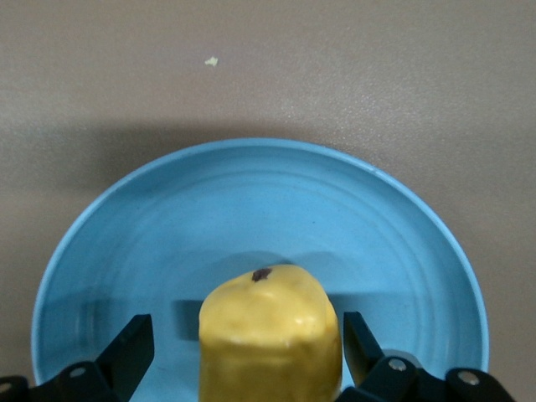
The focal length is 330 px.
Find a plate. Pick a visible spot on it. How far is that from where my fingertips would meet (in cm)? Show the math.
Where the fingertips would meet: at (248, 320), depth ≈ 16.4 cm
Plate: at (214, 211), depth ≈ 14.2 cm
Forward = object depth - fingertip depth = 14.2 - 16.4 = -2.2 cm
Right of the fingertips ≈ -1.3 cm
Down from the fingertips ≈ -5.6 cm
Distance = sqrt(forward^2 + right^2 + down^2) = sqrt((-2.2)^2 + (-1.3)^2 + (-5.6)^2) = 6.2 cm
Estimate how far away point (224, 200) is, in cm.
14.1
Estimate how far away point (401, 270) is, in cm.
14.5
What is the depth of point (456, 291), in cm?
13.8
